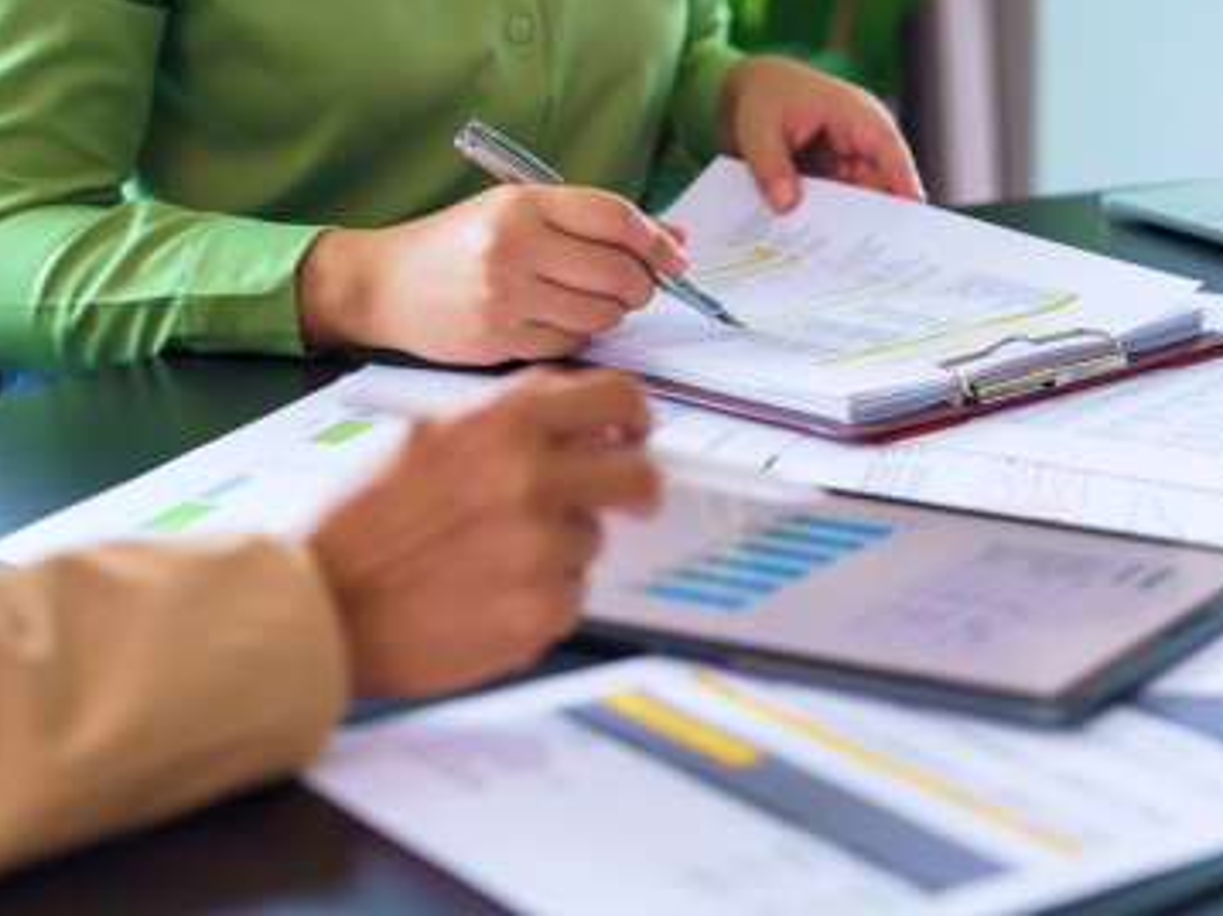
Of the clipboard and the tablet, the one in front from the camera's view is the tablet.
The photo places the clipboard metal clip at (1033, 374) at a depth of 33.6 inches.
